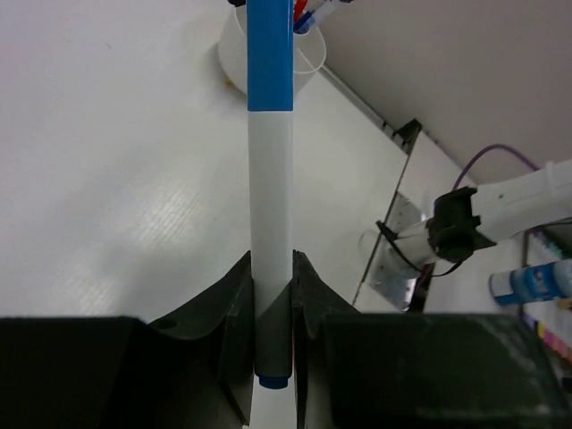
**Question:** What's your best estimate of how long the blue label is?
**Answer:** 5.7 cm

**Question:** Farther one, the white tub or the pen?
**Answer:** the white tub

**Question:** Depth to the blue label, please.
**Answer:** 61.0 cm

**Question:** Checking: how far is the white tub near (234,55) from the pen near (270,179)?
**Answer:** 44.2 cm

